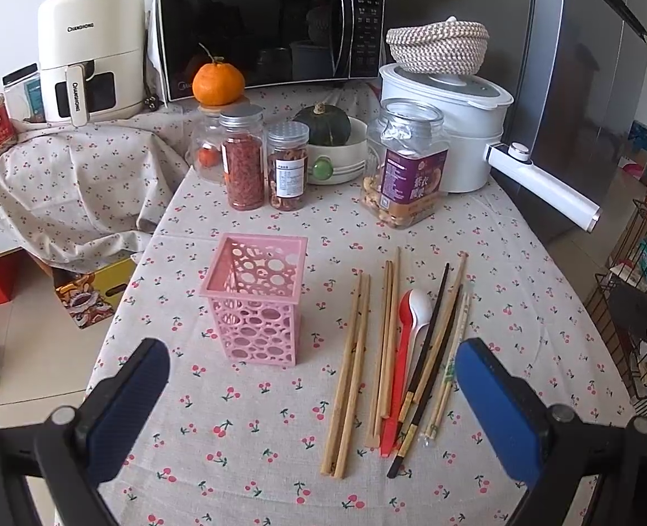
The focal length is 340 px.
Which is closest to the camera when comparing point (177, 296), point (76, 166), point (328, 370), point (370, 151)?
point (328, 370)

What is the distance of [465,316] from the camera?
1.177ft

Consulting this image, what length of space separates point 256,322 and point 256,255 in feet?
0.220

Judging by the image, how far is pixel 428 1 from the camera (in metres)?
0.636

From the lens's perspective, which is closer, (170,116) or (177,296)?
(177,296)

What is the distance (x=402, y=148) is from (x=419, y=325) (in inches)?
8.64

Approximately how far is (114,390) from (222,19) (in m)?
0.615

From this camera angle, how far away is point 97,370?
0.928 feet

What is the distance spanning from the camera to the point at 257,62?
55.4 cm

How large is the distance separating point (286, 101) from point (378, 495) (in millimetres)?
696

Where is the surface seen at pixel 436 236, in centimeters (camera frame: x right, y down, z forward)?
(16.2, -3.7, 47.0)

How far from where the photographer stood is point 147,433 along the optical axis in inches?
9.65

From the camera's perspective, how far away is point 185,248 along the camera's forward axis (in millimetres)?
422

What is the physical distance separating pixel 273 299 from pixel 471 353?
167 millimetres

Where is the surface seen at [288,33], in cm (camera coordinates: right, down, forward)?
(-6.3, -42.9, 53.3)

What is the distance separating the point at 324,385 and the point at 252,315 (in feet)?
0.326

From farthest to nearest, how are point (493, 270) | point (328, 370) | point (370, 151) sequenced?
point (370, 151) → point (493, 270) → point (328, 370)

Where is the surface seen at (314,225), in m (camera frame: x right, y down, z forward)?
(-0.012, -0.052, 0.473)

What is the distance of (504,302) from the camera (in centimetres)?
38.1

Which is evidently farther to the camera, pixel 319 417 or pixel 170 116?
pixel 170 116

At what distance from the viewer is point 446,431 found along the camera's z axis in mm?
264

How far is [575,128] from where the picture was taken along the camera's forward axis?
23.60 inches
